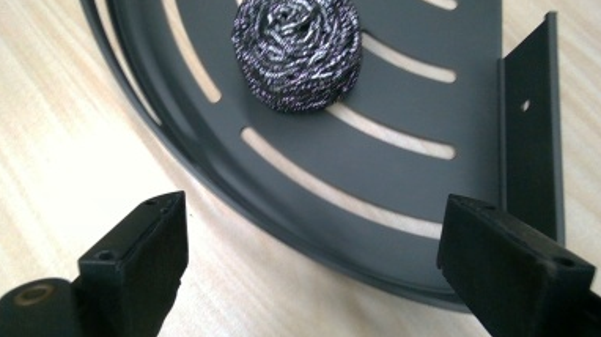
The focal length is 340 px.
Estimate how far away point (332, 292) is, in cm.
16.8
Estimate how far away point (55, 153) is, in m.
0.188
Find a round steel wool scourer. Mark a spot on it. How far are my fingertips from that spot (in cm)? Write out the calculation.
Where the fingertips would meet: pixel (306, 205), depth ≈ 11.2 cm
Round steel wool scourer: pixel (298, 33), depth ≈ 14.3 cm
Ahead = object depth - fingertip depth = 14.3 - 11.2 = 3.1 cm
Right of the fingertips ≈ -0.1 cm
Down from the fingertips ≈ -7.0 cm
Straight-line distance = √(ahead² + right² + down²) = √(3.1² + (-0.1)² + (-7.0)²) = 7.7 cm
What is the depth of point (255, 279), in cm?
17.2
